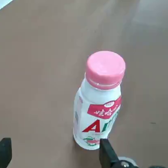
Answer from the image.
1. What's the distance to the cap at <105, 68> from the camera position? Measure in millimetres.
That's 159 mm.
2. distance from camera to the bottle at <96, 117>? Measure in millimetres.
The bottle at <96, 117> sits about 202 mm away.
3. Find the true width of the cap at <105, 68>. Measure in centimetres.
Around 3.8 cm, I'd say.
